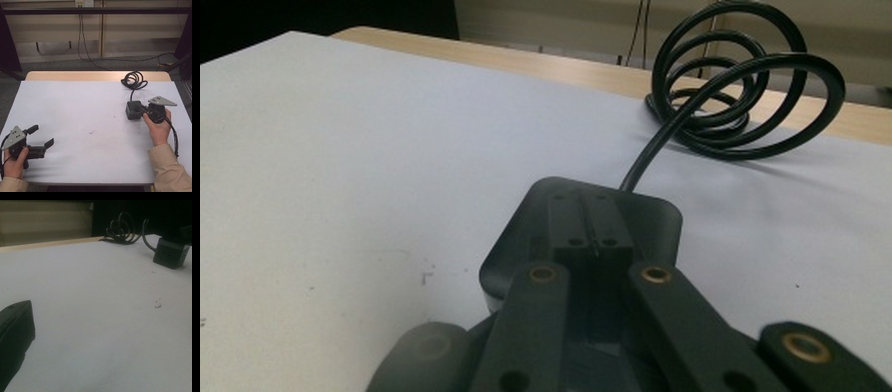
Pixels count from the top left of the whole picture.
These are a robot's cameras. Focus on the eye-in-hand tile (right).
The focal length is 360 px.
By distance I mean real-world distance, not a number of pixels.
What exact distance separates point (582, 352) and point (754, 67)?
15.8 cm

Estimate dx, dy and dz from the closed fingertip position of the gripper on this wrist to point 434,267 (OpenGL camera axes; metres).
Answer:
(-0.067, -0.029, -0.074)

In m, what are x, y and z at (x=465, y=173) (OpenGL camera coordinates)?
(-0.054, 0.016, -0.242)

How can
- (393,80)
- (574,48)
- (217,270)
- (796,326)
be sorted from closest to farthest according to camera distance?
1. (796,326)
2. (217,270)
3. (393,80)
4. (574,48)

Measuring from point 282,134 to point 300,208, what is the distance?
0.358 ft

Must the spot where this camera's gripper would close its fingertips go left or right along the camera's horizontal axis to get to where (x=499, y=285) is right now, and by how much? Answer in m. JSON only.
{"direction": "left", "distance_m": 0.021}

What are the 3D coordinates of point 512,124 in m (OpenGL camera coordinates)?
(-0.025, 0.057, -0.282)

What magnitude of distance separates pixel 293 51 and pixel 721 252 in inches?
20.28

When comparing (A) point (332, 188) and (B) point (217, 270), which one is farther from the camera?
(A) point (332, 188)

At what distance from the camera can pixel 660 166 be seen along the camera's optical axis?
9.22 inches

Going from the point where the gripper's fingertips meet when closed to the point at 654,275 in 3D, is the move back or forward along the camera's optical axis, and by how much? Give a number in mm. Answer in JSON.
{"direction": "back", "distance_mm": 38}

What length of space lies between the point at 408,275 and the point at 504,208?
66mm

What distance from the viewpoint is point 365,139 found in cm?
28.1

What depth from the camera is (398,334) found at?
0.528ft

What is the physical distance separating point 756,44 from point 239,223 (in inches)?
13.67

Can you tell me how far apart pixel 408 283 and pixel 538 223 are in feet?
0.343

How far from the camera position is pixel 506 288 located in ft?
0.304

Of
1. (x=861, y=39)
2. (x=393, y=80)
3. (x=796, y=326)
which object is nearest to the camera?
(x=796, y=326)

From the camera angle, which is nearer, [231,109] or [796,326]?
[796,326]

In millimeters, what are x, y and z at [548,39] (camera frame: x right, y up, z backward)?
(16, 625, -1407)

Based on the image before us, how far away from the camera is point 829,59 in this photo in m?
1.118

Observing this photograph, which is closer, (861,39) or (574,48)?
(861,39)

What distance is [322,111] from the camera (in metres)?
0.317

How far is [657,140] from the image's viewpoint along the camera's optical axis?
0.611 ft

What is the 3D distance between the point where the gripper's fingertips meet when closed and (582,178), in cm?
12.1

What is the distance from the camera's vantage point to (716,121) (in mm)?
240

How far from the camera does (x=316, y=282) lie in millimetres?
185
